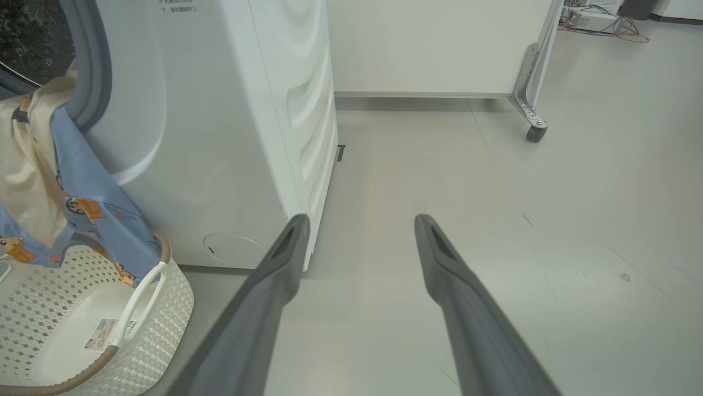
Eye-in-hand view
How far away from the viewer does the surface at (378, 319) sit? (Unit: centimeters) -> 44 centimeters
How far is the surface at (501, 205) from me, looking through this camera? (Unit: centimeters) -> 61 centimeters
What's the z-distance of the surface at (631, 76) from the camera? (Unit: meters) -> 1.12 meters
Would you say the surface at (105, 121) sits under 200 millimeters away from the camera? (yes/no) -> no
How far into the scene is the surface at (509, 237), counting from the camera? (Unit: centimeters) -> 55 centimeters
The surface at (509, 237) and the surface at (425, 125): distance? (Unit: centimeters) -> 49 centimeters
